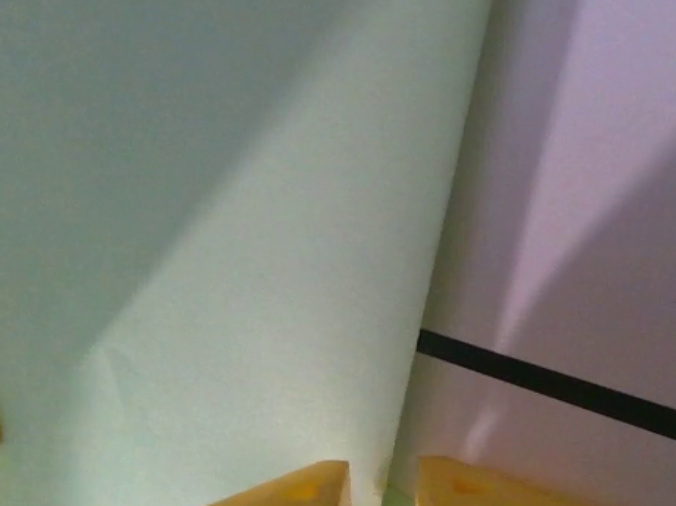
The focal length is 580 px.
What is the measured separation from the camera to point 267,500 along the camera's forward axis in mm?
75

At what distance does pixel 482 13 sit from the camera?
0.084 metres

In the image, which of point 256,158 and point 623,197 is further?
point 256,158

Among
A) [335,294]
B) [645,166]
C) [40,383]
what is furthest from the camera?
[40,383]

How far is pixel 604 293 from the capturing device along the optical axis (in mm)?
76

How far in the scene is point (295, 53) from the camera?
96mm

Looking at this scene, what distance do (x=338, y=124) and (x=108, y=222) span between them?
0.176ft

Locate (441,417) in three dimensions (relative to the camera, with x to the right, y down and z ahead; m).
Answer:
(0.017, 0.026, 0.092)

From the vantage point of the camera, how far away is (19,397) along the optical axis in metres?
0.131

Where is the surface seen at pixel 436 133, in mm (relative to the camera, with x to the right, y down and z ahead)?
(15, -18, 88)

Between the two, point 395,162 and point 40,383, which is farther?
point 40,383

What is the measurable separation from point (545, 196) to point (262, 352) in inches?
2.15

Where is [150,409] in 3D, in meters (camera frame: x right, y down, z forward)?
(-0.037, 0.031, 0.116)

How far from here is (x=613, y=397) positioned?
0.076 metres

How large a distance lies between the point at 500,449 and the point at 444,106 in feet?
0.172

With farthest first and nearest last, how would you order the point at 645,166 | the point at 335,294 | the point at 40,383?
the point at 40,383 > the point at 335,294 > the point at 645,166

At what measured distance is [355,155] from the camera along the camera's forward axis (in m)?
0.093

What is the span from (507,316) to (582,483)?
25mm

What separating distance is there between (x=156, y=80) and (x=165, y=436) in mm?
68

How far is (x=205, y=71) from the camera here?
0.345 feet

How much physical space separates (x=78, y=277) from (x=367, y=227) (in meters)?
0.065

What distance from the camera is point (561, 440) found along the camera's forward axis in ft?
0.262

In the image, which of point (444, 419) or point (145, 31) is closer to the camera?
point (444, 419)
